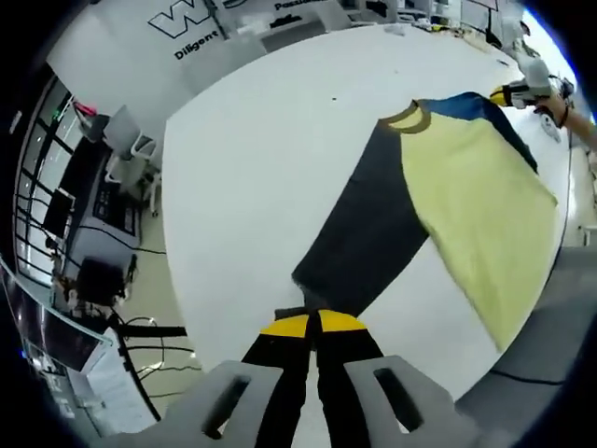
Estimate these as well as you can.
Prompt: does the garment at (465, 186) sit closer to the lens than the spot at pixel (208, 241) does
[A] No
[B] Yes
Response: B

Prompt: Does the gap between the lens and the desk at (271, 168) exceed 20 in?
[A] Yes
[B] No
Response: B

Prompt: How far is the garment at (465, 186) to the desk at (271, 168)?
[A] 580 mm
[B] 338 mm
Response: B

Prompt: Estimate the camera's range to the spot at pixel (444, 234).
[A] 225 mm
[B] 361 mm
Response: A

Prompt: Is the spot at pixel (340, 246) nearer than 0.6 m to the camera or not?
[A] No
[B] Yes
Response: B

